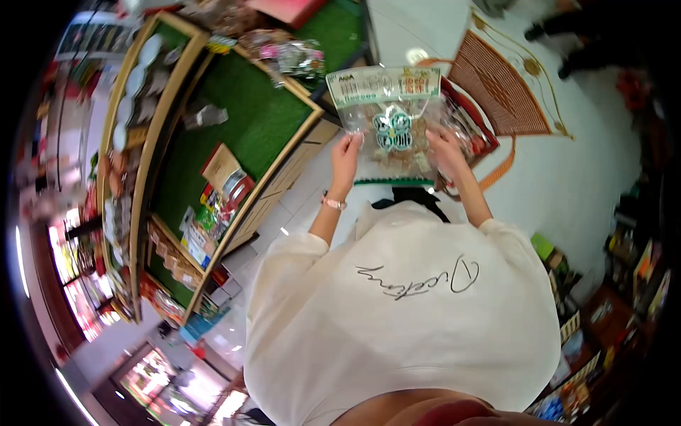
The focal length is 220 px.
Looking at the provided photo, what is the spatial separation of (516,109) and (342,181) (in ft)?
2.169

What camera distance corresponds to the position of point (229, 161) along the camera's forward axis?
0.833 m

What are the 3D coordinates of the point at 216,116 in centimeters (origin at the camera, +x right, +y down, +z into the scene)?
(-58.4, -43.8, 78.3)

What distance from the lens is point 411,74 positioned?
1.077 feet

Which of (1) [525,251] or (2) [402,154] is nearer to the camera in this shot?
(1) [525,251]

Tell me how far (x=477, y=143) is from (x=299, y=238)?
84.5 centimetres

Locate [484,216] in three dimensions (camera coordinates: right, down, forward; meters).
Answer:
(0.288, 0.005, 0.386)

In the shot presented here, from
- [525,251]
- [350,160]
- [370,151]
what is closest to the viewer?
[525,251]

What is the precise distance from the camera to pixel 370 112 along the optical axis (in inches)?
16.11

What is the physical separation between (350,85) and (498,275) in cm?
40.6

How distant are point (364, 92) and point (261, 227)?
5.111 feet

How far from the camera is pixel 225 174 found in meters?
0.864

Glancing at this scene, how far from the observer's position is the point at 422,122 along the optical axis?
39.8 cm

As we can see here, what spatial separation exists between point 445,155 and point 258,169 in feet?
2.413

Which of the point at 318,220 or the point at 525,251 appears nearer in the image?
the point at 525,251

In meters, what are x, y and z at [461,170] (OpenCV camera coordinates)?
(0.239, -0.090, 0.398)

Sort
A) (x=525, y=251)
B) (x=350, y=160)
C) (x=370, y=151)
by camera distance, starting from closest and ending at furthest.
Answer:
(x=525, y=251) → (x=350, y=160) → (x=370, y=151)

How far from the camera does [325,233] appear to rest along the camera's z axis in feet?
1.490

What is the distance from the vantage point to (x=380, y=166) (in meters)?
0.496

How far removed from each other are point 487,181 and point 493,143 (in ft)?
0.618

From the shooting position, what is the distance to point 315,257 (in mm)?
394

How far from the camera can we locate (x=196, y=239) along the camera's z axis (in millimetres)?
984
